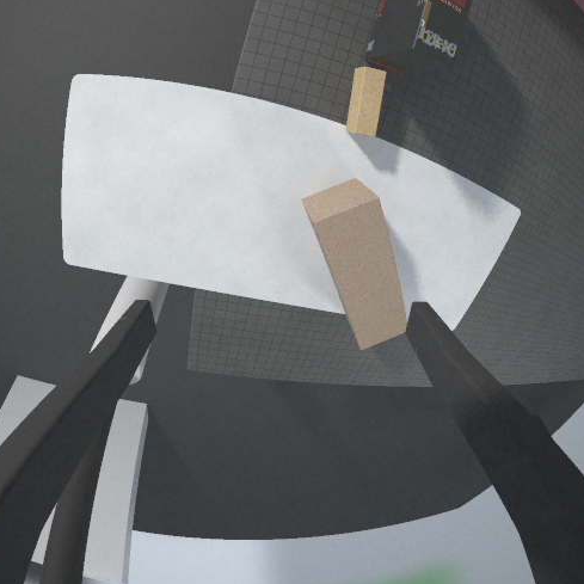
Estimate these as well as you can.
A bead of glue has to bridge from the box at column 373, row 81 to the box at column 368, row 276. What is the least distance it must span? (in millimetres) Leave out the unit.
52
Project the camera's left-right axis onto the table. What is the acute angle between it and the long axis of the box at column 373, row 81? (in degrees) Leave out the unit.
83
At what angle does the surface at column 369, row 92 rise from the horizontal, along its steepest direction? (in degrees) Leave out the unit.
0
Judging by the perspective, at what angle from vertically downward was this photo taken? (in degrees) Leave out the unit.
35
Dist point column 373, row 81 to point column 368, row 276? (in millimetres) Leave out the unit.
199
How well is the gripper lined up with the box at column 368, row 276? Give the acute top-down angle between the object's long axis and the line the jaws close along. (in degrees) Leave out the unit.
67
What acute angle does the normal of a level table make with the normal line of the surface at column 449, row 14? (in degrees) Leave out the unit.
0
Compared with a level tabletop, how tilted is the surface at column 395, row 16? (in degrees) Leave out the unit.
90
